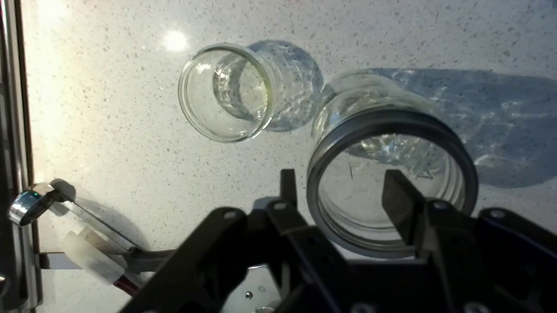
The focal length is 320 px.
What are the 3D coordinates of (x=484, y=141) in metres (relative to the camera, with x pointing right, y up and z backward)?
(0.203, 0.017, -0.319)

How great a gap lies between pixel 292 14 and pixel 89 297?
0.486 metres

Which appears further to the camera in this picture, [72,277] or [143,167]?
[72,277]

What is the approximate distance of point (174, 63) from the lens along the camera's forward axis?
1.088ft

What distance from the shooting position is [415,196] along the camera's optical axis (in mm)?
135

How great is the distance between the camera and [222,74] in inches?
12.91

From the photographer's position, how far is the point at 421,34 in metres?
0.292

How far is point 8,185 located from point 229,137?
301 mm

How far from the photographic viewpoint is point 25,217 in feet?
1.213

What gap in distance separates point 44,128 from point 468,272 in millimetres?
450

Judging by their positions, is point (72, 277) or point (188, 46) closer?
point (188, 46)

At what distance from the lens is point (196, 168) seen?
14.69 inches

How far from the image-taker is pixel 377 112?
16.6cm

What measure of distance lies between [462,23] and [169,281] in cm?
31.5

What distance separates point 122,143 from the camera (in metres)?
0.374

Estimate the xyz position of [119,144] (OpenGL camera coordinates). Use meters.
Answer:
(-0.190, 0.016, -0.375)

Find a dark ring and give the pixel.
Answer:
[391, 121]

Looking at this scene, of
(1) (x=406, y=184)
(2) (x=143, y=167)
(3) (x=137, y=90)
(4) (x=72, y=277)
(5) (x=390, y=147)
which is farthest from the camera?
(4) (x=72, y=277)
